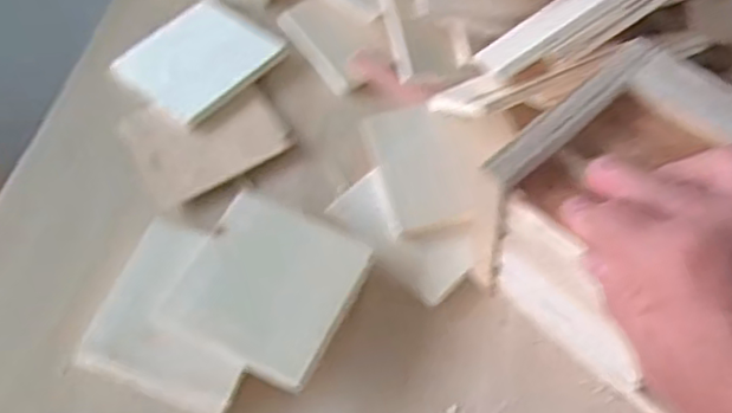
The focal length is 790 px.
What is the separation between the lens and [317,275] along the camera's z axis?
451 millimetres

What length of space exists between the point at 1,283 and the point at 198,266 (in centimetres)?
12.1

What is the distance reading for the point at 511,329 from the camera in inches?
17.50

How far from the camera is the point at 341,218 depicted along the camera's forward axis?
0.476m

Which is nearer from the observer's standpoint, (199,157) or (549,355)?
(549,355)

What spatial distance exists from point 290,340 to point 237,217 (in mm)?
88

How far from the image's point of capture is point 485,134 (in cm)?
51.0

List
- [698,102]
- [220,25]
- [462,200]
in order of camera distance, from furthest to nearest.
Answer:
[220,25]
[462,200]
[698,102]

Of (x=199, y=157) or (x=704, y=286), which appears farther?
(x=199, y=157)

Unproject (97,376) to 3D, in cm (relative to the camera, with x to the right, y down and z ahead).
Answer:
(-15.1, 9.5, 44.2)

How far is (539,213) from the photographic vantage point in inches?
14.63

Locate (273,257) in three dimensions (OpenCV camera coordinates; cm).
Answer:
(-5.3, 2.9, 45.3)

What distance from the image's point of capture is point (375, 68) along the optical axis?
556mm

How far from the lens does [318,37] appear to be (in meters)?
0.574

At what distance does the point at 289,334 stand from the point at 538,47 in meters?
0.207

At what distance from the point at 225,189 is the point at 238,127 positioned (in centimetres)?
5.2

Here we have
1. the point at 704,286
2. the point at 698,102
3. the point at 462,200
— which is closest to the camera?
the point at 704,286

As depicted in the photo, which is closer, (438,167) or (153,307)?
(153,307)

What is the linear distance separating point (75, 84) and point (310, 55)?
173 mm

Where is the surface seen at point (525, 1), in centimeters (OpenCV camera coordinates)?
(10.6, -13.5, 52.0)

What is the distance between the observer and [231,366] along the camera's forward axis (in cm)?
43.2

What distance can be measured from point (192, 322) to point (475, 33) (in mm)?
271

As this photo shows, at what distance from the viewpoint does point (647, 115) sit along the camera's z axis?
400 millimetres
